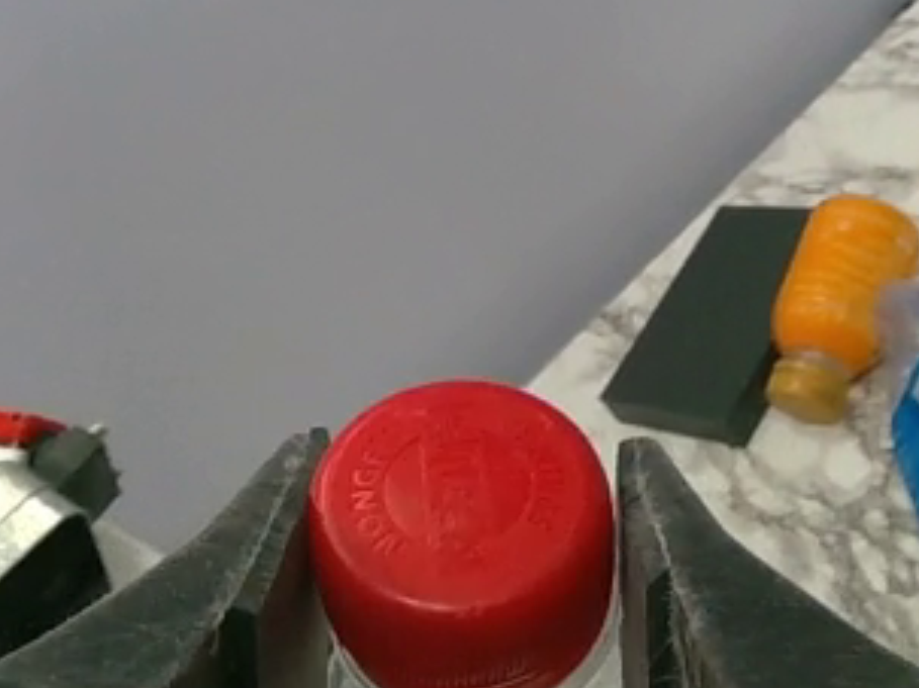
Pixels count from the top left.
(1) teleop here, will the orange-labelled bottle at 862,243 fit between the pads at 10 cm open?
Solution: yes
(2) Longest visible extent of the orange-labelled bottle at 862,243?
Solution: ~11.9 cm
